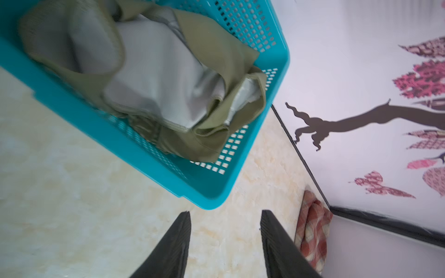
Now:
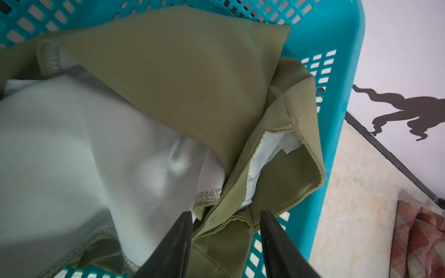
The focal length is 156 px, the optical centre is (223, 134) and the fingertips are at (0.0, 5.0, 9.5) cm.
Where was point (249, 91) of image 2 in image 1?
[236, 70]
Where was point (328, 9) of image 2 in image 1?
[276, 50]
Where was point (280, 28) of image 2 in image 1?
[254, 51]
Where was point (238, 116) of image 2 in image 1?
[230, 76]
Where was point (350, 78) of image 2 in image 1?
[278, 83]
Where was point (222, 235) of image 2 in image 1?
[211, 137]
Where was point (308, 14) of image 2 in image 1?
[268, 50]
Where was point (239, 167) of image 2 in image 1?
[232, 92]
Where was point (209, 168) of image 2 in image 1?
[220, 87]
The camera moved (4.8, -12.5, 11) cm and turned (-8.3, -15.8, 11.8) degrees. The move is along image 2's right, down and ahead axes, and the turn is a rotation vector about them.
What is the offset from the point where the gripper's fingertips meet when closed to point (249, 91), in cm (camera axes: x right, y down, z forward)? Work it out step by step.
In image 1: (236, 70)
Lens distortion: small, but non-square pixels can throw off triangulation
Estimated depth: about 13.9 cm
Right of the camera: about 2.3 cm
Down from the camera: about -3.6 cm
From the fingertips = (right, down, depth) - fingertips = (2.3, -3.6, 13.9) - (0.0, 5.0, 9.5) = (2.3, -8.6, 4.4) cm
Is that point where the fingertips would close? no
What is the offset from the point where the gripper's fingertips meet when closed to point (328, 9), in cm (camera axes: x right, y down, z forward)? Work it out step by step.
In image 1: (276, 50)
Lens distortion: small, but non-square pixels can throw off triangulation
Estimated depth: about 16.2 cm
Right of the camera: about 11.0 cm
Down from the camera: about -12.3 cm
From the fingertips = (right, down, depth) - fingertips = (11.0, -12.3, 16.2) - (0.0, 5.0, 9.5) = (11.0, -17.3, 6.7) cm
Is that point where the fingertips would close? no
